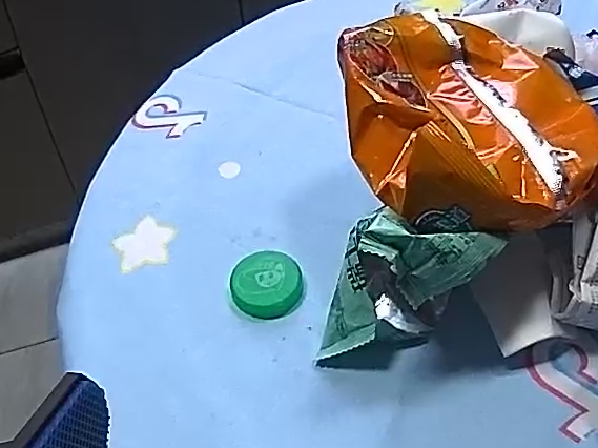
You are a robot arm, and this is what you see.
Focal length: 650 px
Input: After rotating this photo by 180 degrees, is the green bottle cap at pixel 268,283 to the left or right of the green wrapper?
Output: right
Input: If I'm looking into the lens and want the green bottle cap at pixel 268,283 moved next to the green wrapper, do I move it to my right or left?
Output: left
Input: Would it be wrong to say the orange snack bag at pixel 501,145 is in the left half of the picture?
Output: yes
